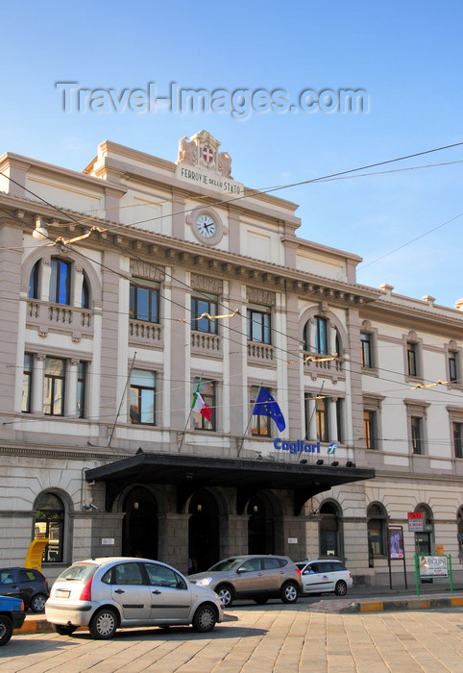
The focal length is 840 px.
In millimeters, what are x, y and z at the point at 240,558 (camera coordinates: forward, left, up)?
(24469, -265, -6441)

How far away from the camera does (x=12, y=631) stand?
15422 millimetres

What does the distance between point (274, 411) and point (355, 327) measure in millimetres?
8077

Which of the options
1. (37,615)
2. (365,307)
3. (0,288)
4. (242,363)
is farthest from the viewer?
(365,307)

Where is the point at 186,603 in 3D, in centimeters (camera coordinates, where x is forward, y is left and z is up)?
(1648, 88, -522)

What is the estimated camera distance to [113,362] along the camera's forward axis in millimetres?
29469

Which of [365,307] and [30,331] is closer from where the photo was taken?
[30,331]

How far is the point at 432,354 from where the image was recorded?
42.8m

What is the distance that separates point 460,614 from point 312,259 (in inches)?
770

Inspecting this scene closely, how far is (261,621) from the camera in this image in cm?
1902

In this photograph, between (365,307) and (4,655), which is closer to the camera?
(4,655)

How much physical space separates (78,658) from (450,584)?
19.4 meters

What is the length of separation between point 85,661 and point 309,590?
17.2 m

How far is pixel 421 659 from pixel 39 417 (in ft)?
55.6

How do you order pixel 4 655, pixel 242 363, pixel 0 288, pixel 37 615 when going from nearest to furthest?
pixel 4 655, pixel 37 615, pixel 0 288, pixel 242 363

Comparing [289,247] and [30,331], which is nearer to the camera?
[30,331]

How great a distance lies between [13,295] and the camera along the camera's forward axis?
27.4 meters

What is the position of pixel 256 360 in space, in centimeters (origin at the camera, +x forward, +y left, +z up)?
(3384, -102, -95)

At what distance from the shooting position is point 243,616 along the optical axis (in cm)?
2033

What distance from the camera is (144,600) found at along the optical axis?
52.2 feet

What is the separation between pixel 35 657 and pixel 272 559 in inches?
497

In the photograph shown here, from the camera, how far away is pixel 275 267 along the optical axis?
34375 mm

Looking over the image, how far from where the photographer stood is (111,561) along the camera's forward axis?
1597 cm
